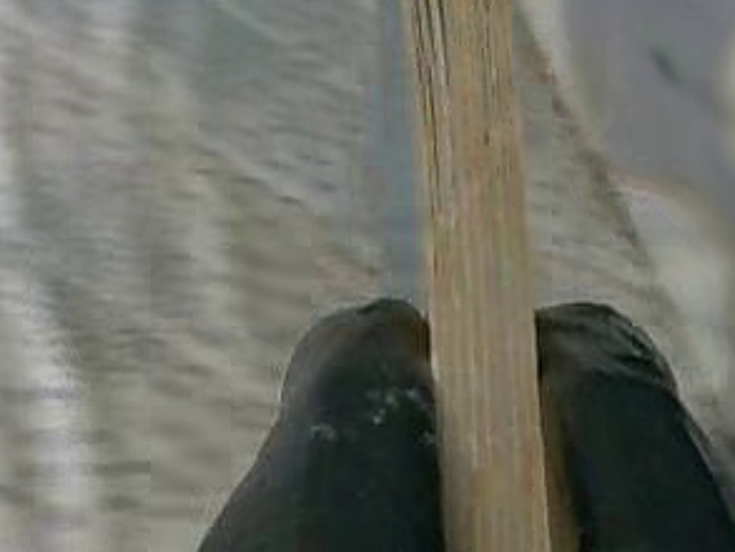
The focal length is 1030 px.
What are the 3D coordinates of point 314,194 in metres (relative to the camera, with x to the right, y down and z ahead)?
(-0.021, -0.034, 0.424)

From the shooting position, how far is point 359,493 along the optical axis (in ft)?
0.20

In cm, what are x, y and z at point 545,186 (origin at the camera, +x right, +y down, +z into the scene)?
(8.8, -4.4, 50.0)

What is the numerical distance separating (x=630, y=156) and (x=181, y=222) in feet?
0.72

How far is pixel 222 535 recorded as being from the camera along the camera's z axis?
0.07 m

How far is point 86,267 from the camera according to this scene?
1.152ft

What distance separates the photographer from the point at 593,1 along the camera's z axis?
510 millimetres

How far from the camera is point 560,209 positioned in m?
0.49

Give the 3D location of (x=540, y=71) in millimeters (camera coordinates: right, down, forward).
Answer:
(95, -112, 557)

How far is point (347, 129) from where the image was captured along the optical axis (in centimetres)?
46.5

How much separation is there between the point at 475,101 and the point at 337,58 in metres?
0.43

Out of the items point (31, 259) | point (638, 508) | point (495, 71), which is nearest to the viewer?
point (638, 508)

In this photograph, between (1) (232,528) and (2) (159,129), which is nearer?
(1) (232,528)

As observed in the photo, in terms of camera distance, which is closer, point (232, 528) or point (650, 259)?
point (232, 528)

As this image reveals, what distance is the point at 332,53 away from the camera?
507 mm

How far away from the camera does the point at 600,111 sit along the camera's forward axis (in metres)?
0.50

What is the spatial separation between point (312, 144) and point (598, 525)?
395mm

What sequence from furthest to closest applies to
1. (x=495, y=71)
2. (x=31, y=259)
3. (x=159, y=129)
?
(x=159, y=129), (x=31, y=259), (x=495, y=71)

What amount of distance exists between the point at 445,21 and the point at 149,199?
306 mm

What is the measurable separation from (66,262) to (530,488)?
0.30 metres

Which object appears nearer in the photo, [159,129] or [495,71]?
[495,71]

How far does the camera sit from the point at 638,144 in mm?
474

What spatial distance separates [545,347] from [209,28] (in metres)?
0.43
